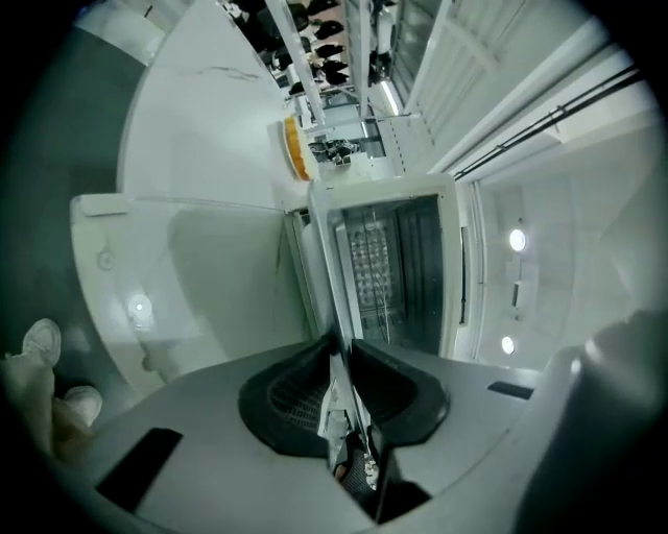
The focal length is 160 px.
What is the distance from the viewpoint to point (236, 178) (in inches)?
5.07

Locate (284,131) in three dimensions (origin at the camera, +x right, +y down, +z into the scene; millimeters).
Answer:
(-103, -263, 246)

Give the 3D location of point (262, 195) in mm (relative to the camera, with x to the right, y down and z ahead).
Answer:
(-93, -87, 176)

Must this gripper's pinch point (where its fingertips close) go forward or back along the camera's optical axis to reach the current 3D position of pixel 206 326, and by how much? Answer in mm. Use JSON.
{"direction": "back", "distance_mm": 25}

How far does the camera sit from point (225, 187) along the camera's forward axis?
0.115 m

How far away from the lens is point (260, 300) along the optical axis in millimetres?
154

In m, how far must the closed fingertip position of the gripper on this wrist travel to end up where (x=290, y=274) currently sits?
0.151

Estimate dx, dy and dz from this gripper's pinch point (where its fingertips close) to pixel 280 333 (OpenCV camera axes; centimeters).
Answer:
(-7.8, 3.1, 7.1)

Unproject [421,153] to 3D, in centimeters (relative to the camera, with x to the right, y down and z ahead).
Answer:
(176.2, -234.9, 267.1)

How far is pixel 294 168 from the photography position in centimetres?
29.2

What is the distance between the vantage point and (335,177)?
12.379 feet

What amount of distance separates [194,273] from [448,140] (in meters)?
2.706

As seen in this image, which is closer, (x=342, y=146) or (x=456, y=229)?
(x=456, y=229)

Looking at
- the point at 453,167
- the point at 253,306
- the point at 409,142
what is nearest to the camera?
the point at 253,306

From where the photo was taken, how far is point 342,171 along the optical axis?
372.6cm

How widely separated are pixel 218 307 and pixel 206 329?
0.020 meters

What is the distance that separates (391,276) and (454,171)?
2.797 metres

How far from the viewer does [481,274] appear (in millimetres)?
3738

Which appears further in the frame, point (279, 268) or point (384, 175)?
point (384, 175)

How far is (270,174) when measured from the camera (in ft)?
0.655

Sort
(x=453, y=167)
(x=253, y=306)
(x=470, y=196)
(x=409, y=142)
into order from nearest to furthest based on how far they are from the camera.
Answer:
(x=253, y=306) → (x=453, y=167) → (x=409, y=142) → (x=470, y=196)

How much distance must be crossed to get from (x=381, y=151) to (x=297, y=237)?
527.2cm

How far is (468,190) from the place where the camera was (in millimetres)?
3654

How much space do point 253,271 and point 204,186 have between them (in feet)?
0.294

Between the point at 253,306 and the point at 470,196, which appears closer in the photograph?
the point at 253,306

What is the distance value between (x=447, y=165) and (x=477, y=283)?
394.1 centimetres

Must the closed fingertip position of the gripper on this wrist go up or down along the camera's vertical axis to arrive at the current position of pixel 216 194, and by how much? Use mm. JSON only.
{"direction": "up", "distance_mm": 112}
